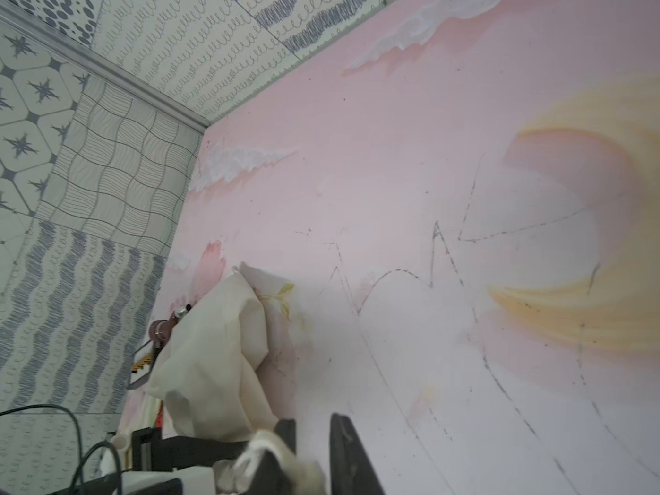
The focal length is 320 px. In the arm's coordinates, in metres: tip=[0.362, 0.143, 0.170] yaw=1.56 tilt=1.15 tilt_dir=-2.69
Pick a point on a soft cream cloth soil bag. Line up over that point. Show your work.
Soft cream cloth soil bag: at (205, 384)
Spot straight below the gripper: (492, 439)
Error right in the picture ≈ -0.224 m
Error up in the picture ≈ 0.041 m
Picture right, in the arm's axes = (cos(yaw), sin(yaw)) = (cos(1.56), sin(1.56)) = (0.011, 1.000)
Picture up, in the arm's axes = (-sin(yaw), cos(yaw)) = (-1.000, 0.011)
Move = error right * picture right + error up * picture up = -0.224 * (0.011, 1.000) + 0.041 * (-1.000, 0.011) = (-0.043, -0.224) m
Goal = tip + move = (0.362, 0.143) + (-0.043, -0.224) = (0.319, -0.081) m
Distance to move = sqrt((-0.043)^2 + (-0.224)^2) = 0.228 m
Lined up already (within 0.02 m)? 0.228 >= 0.02, so no
